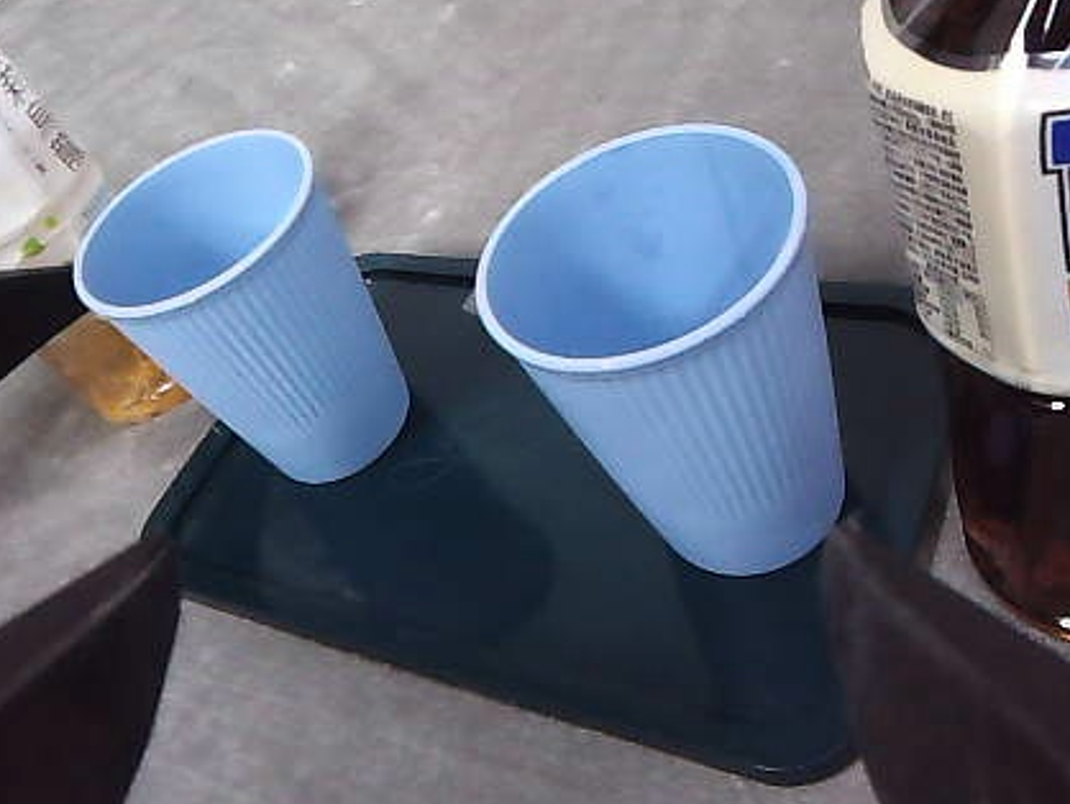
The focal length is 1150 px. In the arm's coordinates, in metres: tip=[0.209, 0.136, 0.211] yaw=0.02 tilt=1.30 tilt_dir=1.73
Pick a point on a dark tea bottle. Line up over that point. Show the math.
Dark tea bottle: pixel (1068, 52)
Spot straight below the gripper: below the image
Offset right in the image ≈ 0.085 m
Offset up in the image ≈ 0.081 m
Image right, in the arm's axes = (cos(yaw), sin(yaw)) = (cos(0.02), sin(0.02)) = (1.000, 0.020)
Image up, in the arm's axes = (-sin(yaw), cos(yaw)) = (-0.020, 1.000)
Move = offset right × image right + offset up × image up = 0.085 × (1.000, 0.020) + 0.081 × (-0.020, 1.000) = (0.083, 0.083) m
Target = tip + move = (0.209, 0.136) + (0.083, 0.083) = (0.292, 0.219) m
Distance to move = √(0.083² + 0.083²) = 0.117 m
Already lined up (within 0.02 m)? 0.117 ≥ 0.02, so no
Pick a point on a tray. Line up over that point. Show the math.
Tray: pixel (482, 562)
Spot straight below the gripper: below the image
Offset right in the image ≈ -0.086 m
Offset up in the image ≈ 0.150 m
Image right, in the arm's axes = (cos(yaw), sin(yaw)) = (cos(0.02), sin(0.02)) = (1.000, 0.020)
Image up, in the arm's axes = (-sin(yaw), cos(yaw)) = (-0.020, 1.000)
Move = offset right × image right + offset up × image up = -0.086 × (1.000, 0.020) + 0.150 × (-0.020, 1.000) = (-0.089, 0.148) m
Target = tip + move = (0.209, 0.136) + (-0.089, 0.148) = (0.120, 0.284) m
Distance to move = √((-0.089)² + 0.148²) = 0.173 m
Already lined up (within 0.02 m)? 0.173 ≥ 0.02, so no
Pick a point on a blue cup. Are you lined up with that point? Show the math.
Blue cup: pixel (646, 280)
Spot straight below the gripper: below the image
Offset right in the image ≈ -0.006 m
Offset up in the image ≈ 0.178 m
Image right, in the arm's axes = (cos(yaw), sin(yaw)) = (cos(0.02), sin(0.02)) = (1.000, 0.020)
Image up, in the arm's axes = (-sin(yaw), cos(yaw)) = (-0.020, 1.000)
Move = offset right × image right + offset up × image up = -0.006 × (1.000, 0.020) + 0.178 × (-0.020, 1.000) = (-0.010, 0.178) m
Target = tip + move = (0.209, 0.136) + (-0.010, 0.178) = (0.199, 0.314) m
Distance to move = √((-0.010)² + 0.178²) = 0.178 m
Lined up (within 0.02 m)? 0.178 ≥ 0.02, so no
